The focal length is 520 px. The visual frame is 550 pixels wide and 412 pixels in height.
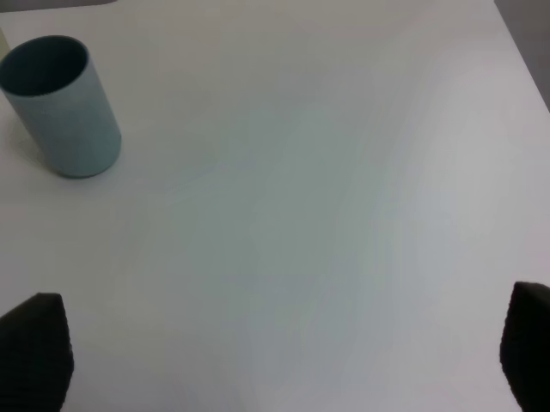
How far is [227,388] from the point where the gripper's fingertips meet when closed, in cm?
23.1

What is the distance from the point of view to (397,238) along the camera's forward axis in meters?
0.394

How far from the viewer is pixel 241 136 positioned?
0.464 meters

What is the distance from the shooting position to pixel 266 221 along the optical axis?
1.337 feet

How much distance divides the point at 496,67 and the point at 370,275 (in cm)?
26.7

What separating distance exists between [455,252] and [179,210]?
215 mm

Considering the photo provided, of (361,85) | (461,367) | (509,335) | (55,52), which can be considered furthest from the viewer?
(361,85)

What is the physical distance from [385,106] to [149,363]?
0.989 ft

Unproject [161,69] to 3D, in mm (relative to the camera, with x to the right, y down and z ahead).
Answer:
(-111, -141, 523)

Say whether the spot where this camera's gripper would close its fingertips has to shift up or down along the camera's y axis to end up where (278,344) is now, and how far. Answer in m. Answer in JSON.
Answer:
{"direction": "down", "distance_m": 0.060}

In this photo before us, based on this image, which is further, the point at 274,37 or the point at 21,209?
the point at 274,37

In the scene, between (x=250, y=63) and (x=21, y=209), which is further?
(x=250, y=63)

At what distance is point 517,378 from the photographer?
0.382 ft

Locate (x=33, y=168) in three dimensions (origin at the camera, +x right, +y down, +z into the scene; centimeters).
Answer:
(-20.7, -3.5, 45.1)

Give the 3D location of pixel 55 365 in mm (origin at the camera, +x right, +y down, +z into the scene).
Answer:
(-46, 33, 111)

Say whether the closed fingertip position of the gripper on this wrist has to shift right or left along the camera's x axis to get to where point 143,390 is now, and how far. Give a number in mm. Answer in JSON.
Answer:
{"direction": "left", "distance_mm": 87}

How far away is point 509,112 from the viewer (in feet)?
1.534

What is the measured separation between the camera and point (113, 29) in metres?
0.565

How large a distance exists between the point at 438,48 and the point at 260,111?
0.643 ft

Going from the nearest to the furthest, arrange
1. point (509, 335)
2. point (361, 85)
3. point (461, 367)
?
point (509, 335), point (461, 367), point (361, 85)

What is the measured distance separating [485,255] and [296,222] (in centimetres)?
14.0

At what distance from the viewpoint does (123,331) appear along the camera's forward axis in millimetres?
358

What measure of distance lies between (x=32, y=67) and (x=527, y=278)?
0.406m

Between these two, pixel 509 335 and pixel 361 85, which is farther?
pixel 361 85

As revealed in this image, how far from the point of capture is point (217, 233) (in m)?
0.403

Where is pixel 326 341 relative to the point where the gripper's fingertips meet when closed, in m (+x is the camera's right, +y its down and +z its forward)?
(0.032, 0.058, 0.229)

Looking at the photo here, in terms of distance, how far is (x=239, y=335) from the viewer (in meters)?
0.353
